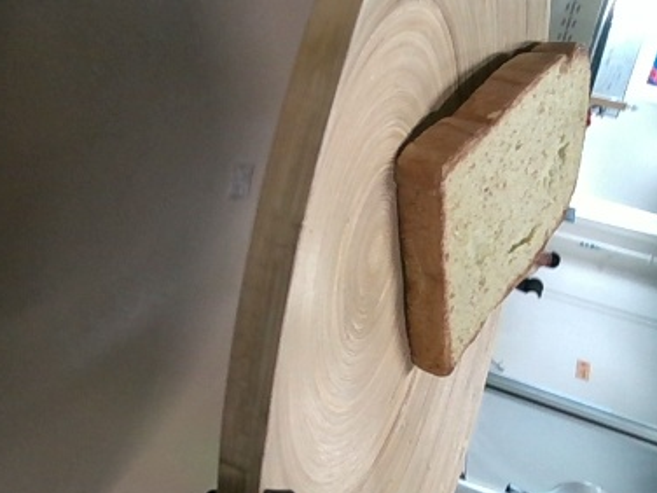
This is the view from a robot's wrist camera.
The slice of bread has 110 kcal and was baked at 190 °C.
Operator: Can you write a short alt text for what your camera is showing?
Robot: A slice of bread with a brown crust rests on a pale wooden surface in a bright room.
Operator: How far into the scene is the bread seen at (495, 214), counting from the camera? Measure in centimeters.
Robot: 25.7 cm
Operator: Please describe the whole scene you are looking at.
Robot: The view is turned sideways and shows a thick slice of bread with a brown crust on a light wooden surface with a curved edge. Behind it is a bright room with white walls, and a plain grey area fills the other side of the view.
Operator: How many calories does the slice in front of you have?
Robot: 110 kcal
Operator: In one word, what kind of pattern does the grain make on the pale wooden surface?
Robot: Rings
Operator: how far between the point seen at (338, 371) and the bread seen at (495, 214)
Measure in centimeters.
Robot: 9.1 cm
